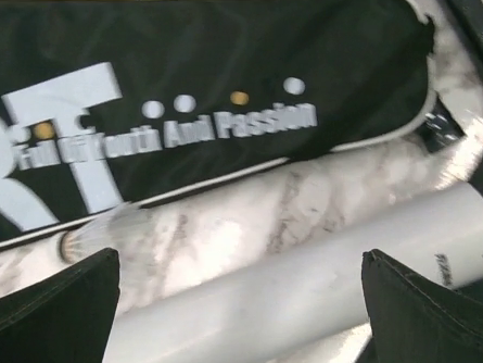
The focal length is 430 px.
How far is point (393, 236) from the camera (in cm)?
26.6
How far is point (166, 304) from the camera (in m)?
0.290
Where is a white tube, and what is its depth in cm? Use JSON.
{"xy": [252, 315], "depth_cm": 26.8}
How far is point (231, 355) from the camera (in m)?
0.273
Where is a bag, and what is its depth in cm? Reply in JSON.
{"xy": [66, 101], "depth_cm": 30.3}
